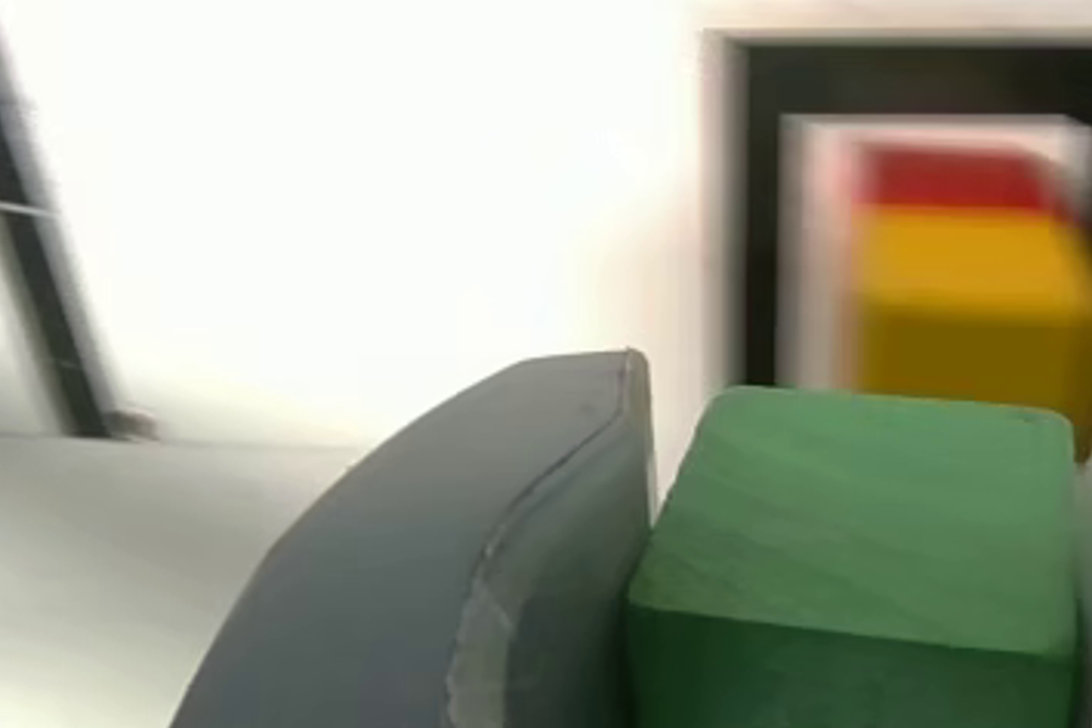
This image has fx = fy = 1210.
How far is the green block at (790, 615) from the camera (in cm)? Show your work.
Real size: about 3.8 cm
Opposite edges: (627, 618), (1074, 610)
Size in the image = sqrt((1074 - 627)^2 + (618 - 610)^2) = 447 px
Distance = focal length * real size / size in the image = 1210 * 3.8 / 447 = 10.3 cm
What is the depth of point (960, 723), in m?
0.104
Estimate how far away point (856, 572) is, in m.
0.108
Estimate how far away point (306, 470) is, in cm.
33.7
